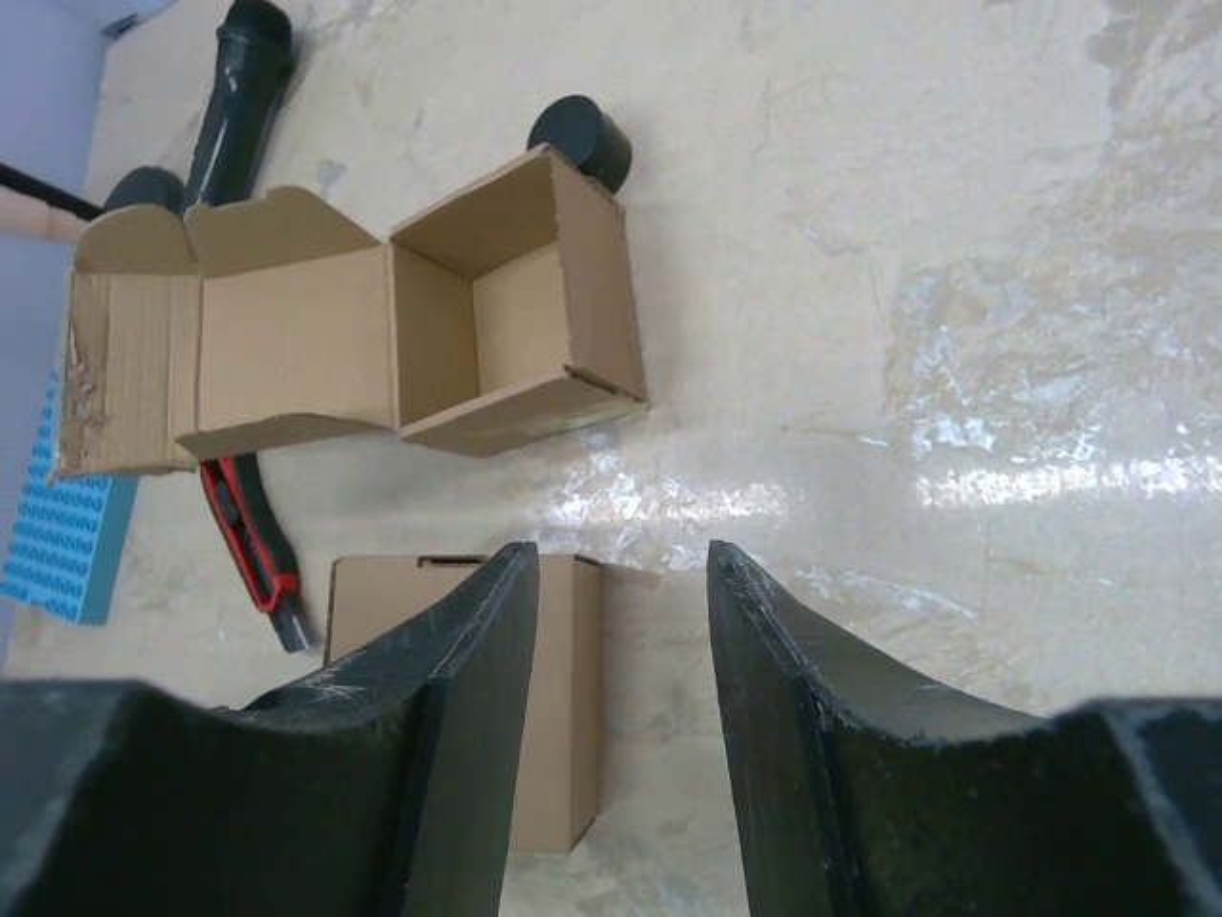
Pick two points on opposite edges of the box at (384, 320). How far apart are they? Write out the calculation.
Real size ≈ 27.2 cm
Edges: (66, 367), (629, 284)
Apparent size = √((629 − 66)² + (367 − 284)²) = 569 px
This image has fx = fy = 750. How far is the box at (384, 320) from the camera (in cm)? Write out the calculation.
Distance from the camera = focal length × real size ÷ apparent size = 750 × 27.2 ÷ 569 = 35.9 cm
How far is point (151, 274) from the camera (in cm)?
37.9
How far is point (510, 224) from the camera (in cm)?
37.9
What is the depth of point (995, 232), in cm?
29.4
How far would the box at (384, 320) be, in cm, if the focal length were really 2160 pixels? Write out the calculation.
Distance from the camera = focal length × real size ÷ apparent size = 2160 × 27.2 ÷ 569 = 103.3 cm
